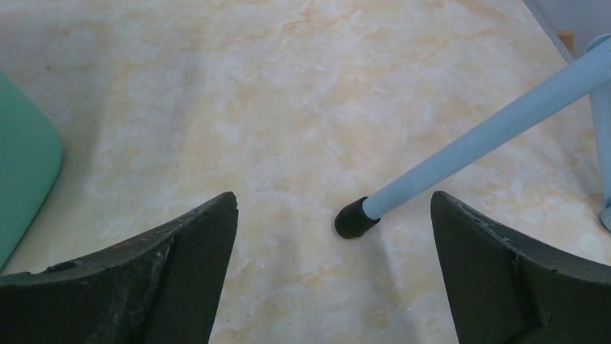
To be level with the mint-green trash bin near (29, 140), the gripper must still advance 0.059m.
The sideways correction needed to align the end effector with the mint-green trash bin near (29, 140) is 0.184m to the left.
